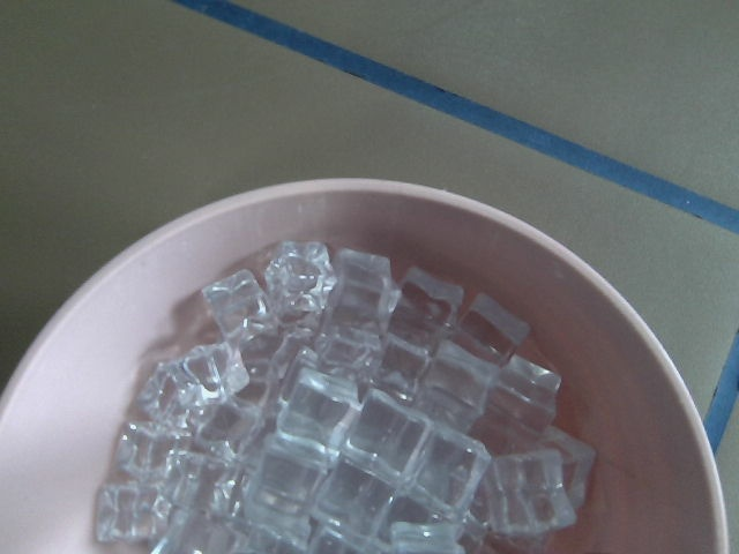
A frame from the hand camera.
Q: If you stretched a string from pixel (40, 458) straight to pixel (95, 50), how long would it be?
A: ~186 mm
Q: Does pixel (40, 458) fall at a range of less than 230 mm from the camera? Write 1 for yes and 0 for no.
A: 1
Q: Pixel (181, 481) is how far from pixel (259, 403)?
A: ~38 mm
Q: Depth difference? pixel (95, 50) vs. pixel (64, 485).
A: ~75 mm
Q: Is pixel (259, 403) nearer than 400 mm to the camera or not? Write 1 for yes and 0 for no.
A: 1
